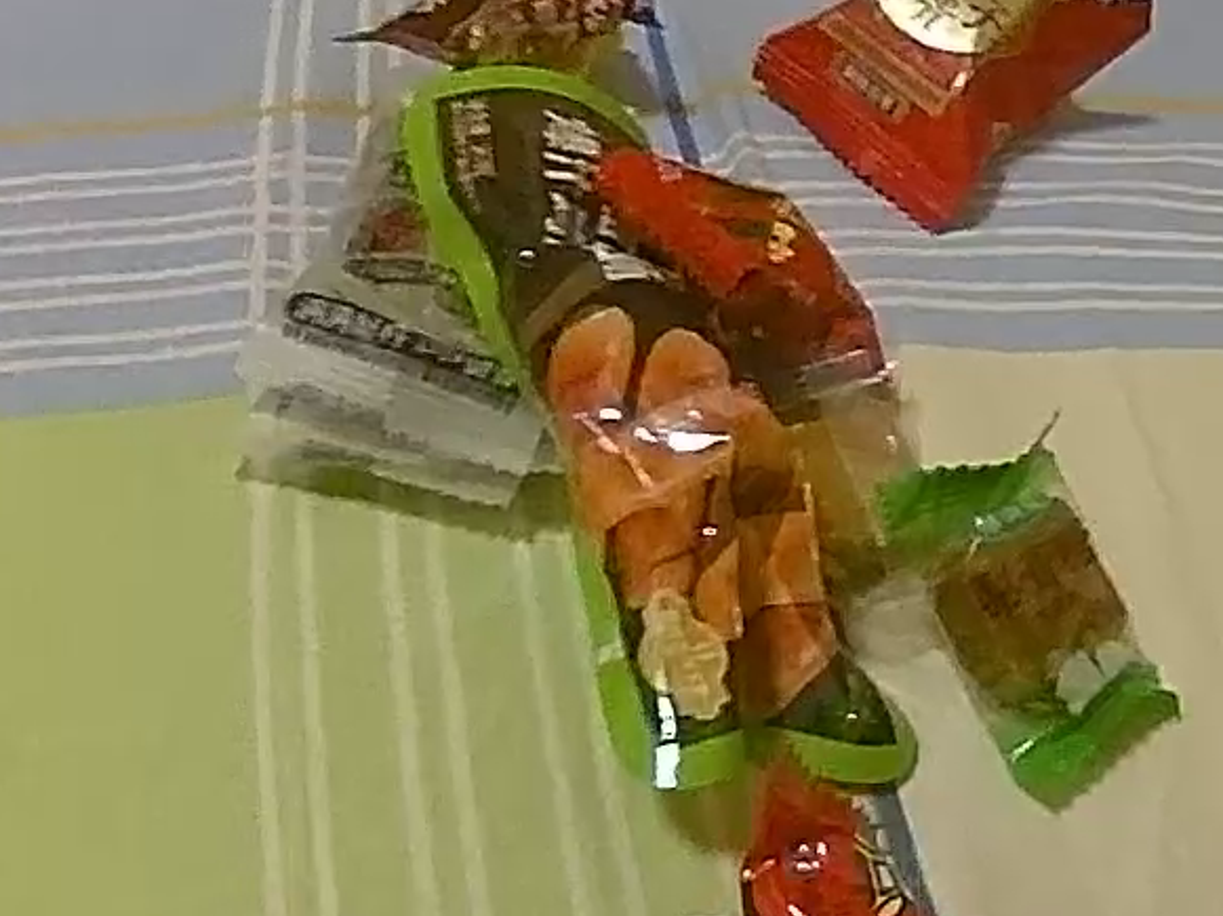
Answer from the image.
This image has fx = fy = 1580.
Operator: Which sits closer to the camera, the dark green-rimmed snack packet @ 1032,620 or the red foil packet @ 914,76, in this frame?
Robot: The dark green-rimmed snack packet
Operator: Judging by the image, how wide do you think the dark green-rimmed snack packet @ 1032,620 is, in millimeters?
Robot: 22 mm
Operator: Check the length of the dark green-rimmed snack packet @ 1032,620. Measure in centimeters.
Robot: 4 cm
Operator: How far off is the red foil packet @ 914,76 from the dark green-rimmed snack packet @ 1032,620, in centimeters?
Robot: 12 cm
